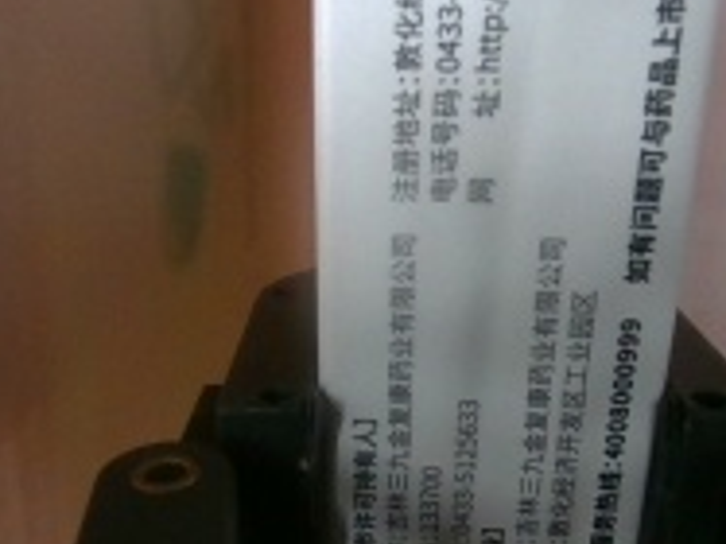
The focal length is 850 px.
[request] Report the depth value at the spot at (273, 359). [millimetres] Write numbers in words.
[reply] eighty-five millimetres
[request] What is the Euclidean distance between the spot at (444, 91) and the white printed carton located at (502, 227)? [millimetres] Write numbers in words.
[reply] twelve millimetres
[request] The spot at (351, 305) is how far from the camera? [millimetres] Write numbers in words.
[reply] seventy-three millimetres
